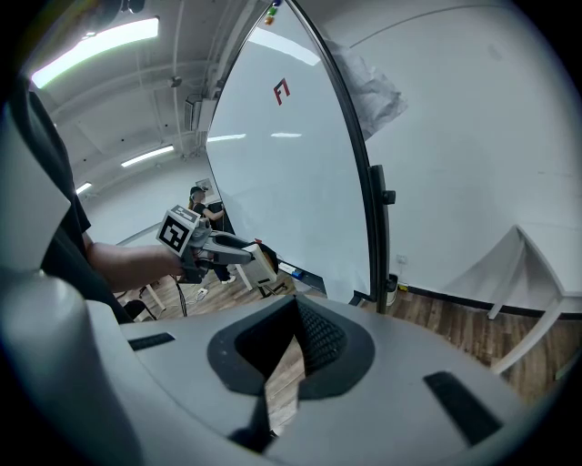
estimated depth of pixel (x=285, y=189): 41.0 centimetres.
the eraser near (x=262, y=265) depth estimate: 29.8 centimetres.
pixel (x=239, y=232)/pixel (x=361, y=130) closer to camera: Pixel (x=361, y=130).
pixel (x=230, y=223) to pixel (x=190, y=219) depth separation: 98.0 centimetres.
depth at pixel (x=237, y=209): 87.0 centimetres.
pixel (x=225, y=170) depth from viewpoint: 76.6 centimetres.
